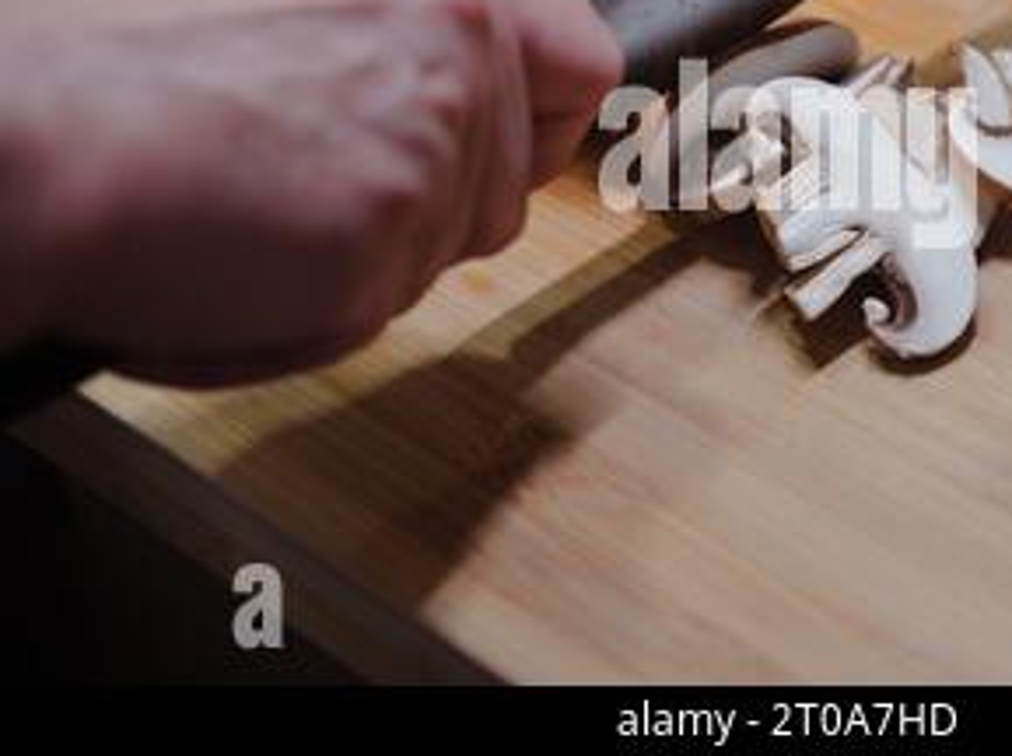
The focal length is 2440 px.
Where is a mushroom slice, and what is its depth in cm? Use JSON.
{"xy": [870, 222], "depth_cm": 59.0}
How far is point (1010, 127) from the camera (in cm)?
61.3
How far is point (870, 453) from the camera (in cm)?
57.2
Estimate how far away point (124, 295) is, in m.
0.477
